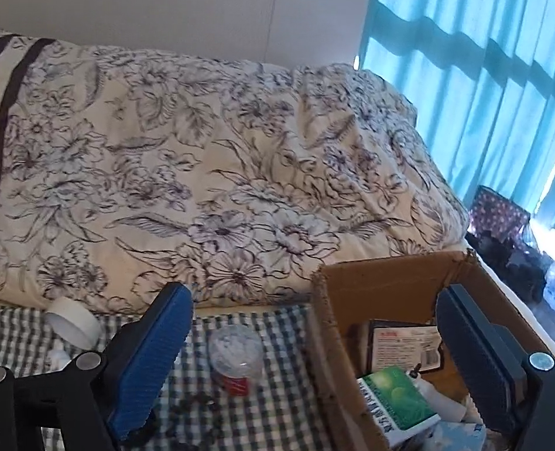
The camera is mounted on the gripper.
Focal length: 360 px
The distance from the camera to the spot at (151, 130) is 26.3 inches.
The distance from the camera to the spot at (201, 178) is 24.7 inches.
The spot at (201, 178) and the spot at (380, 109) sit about 17.4 inches from each other.
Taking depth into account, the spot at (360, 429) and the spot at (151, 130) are 24.5 inches apart.
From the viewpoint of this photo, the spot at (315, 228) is 22.3 inches away.
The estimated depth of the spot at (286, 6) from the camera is 40.3 inches.
